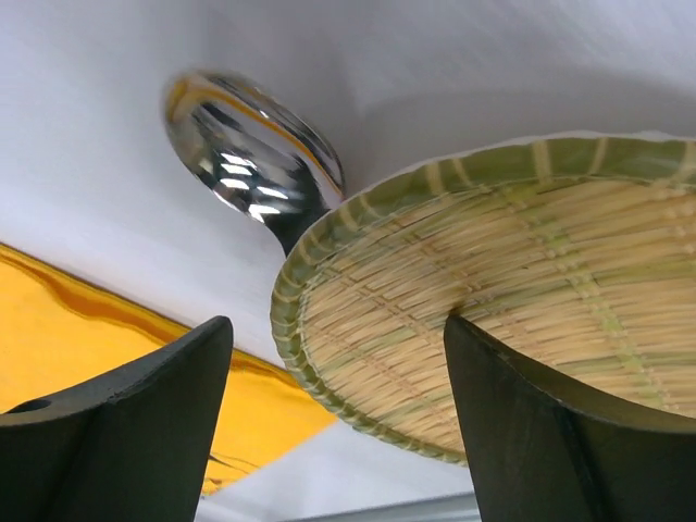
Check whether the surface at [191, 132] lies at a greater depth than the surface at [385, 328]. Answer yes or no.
No
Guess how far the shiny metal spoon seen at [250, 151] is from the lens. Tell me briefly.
Estimated at 4.4 inches.
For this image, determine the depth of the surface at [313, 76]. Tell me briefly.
The surface at [313, 76] sits about 4.0 inches away.
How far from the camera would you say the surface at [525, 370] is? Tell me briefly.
Close to 3.8 inches.
